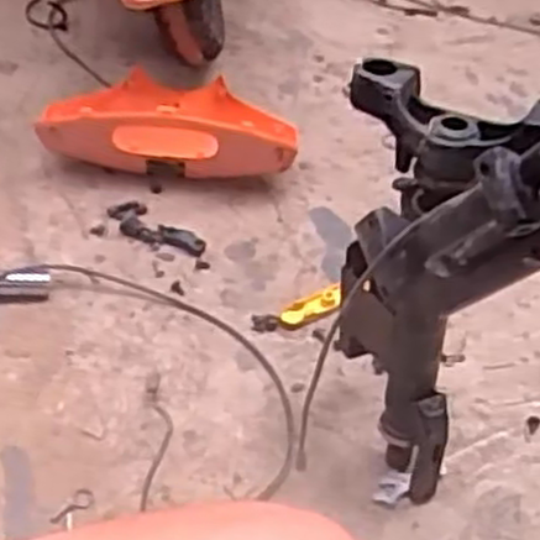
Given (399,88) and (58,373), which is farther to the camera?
(58,373)

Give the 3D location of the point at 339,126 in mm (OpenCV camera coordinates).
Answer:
(90, -187, 1207)

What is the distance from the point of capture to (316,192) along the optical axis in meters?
1.109

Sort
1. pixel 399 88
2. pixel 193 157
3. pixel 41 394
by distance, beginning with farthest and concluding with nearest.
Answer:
pixel 193 157 > pixel 41 394 > pixel 399 88

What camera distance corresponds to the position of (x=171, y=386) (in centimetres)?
90.1

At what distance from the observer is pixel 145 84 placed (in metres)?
1.144

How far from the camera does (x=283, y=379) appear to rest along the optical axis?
0.913 m

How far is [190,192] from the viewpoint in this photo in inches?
42.31

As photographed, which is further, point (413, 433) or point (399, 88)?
point (413, 433)

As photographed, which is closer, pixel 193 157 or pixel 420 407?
pixel 420 407

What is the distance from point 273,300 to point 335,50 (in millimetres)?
513

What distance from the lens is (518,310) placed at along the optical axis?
3.283ft

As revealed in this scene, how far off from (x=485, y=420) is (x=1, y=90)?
0.738 m

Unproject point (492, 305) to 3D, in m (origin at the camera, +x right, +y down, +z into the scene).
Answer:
(0.234, 0.037, 0.993)

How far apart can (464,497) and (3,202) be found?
58.4cm

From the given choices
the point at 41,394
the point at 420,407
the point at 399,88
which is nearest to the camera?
the point at 399,88

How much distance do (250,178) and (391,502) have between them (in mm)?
424

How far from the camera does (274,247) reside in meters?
1.042

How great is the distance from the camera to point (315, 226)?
1.074 meters

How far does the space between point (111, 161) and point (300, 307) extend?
0.954 feet

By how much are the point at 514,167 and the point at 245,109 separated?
738mm

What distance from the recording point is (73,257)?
100.0 cm

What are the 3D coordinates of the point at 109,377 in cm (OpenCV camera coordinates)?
(-15.4, 10.2, 89.2)
